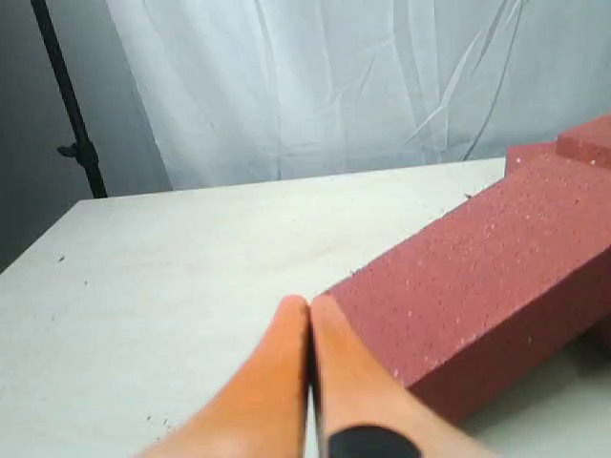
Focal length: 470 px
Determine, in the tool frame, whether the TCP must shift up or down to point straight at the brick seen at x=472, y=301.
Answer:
You'd move down.
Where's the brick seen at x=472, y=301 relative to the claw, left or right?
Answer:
Right, no doubt.
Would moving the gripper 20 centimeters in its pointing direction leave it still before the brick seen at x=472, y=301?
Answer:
no
